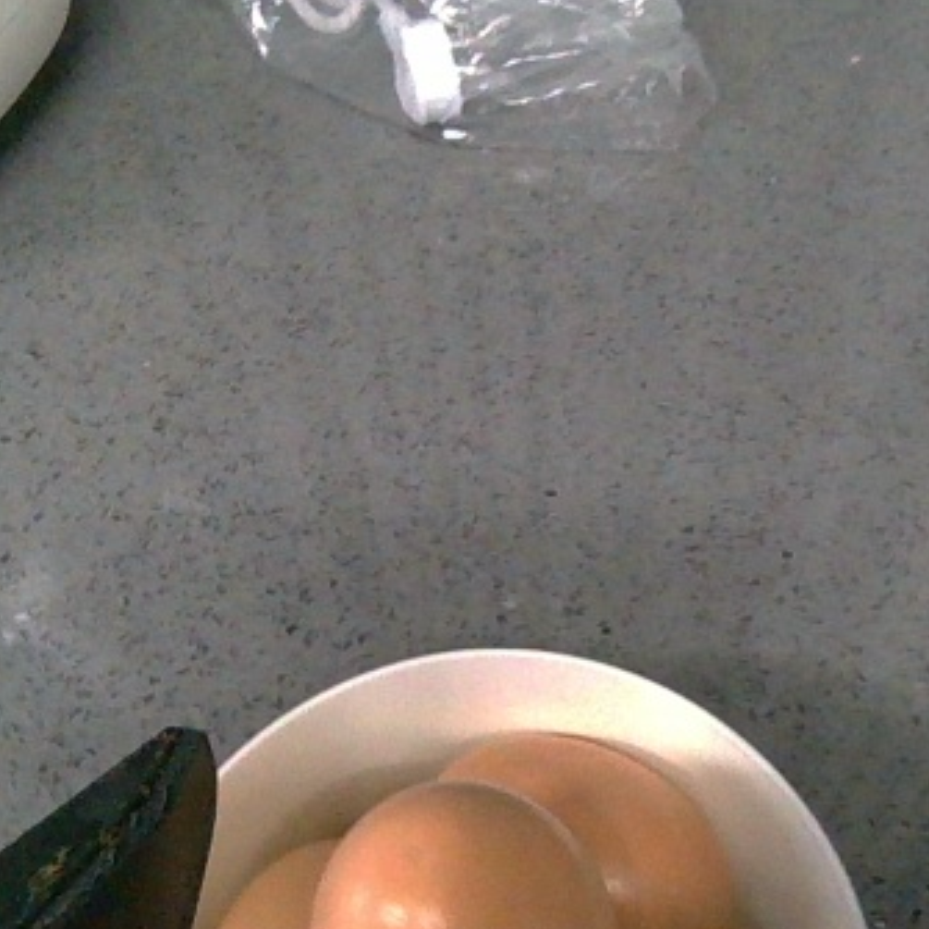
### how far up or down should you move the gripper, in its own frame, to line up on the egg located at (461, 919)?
down: 44 millimetres

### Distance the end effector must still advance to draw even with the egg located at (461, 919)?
20 millimetres

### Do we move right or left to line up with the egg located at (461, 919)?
left

